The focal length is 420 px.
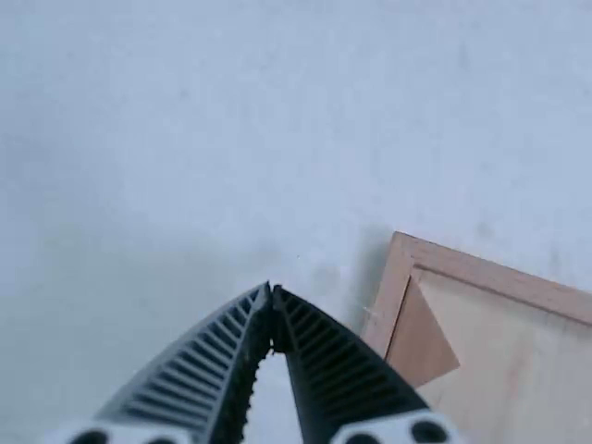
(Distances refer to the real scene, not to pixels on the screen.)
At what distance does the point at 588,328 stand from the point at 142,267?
174mm

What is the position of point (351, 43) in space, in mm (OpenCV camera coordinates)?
(24, -80, 185)

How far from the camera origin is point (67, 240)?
0.590 feet

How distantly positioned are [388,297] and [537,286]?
2.19 inches

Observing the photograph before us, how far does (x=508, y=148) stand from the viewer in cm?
17.0

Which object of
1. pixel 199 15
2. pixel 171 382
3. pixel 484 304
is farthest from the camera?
pixel 199 15

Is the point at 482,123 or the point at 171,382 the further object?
the point at 482,123

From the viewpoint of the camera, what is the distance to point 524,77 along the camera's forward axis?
6.89 inches

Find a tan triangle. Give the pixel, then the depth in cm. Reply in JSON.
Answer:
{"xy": [421, 341], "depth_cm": 15.9}

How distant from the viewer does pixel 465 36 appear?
0.181 m

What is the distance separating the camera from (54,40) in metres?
0.200

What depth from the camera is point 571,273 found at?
0.159 m

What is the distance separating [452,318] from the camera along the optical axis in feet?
0.524

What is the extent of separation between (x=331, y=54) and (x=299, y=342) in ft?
0.436

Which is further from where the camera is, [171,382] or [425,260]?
[425,260]

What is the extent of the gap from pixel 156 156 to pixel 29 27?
0.322ft

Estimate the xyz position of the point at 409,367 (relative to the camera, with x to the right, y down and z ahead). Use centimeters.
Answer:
(4.3, 5.4, 15.8)

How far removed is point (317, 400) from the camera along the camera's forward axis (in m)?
0.088
